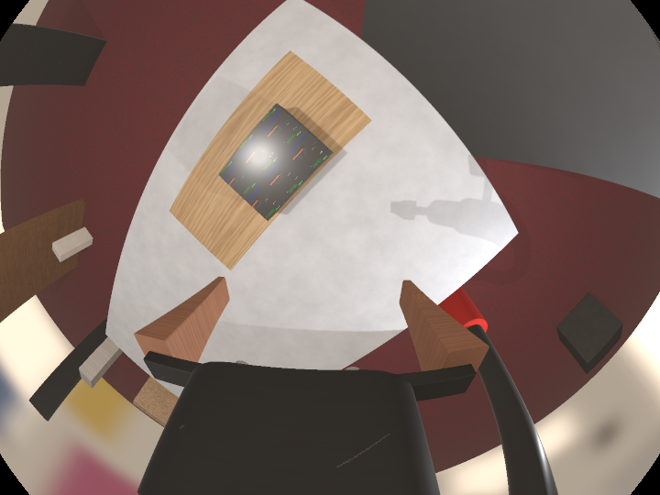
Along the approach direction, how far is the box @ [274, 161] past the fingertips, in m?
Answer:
To be level with the box @ [274, 161], the gripper must still advance 0.265 m.
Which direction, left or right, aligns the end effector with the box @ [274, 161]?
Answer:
To line up with the box @ [274, 161], the gripper must shift left.
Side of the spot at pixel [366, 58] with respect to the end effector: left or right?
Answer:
The lateral correction needed for the spot at pixel [366, 58] is to the right.
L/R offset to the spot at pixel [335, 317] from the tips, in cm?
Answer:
Relative to the jaws, the side-to-side position of the spot at pixel [335, 317] is 2.1 cm to the right.
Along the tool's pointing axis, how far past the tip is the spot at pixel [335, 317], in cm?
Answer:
In the pointing direction, the distance still to close between the jaws and the spot at pixel [335, 317] is 31.8 cm.
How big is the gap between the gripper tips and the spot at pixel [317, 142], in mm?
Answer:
Measured at the fingertips, my distance to the spot at pixel [317, 142] is 277 mm.
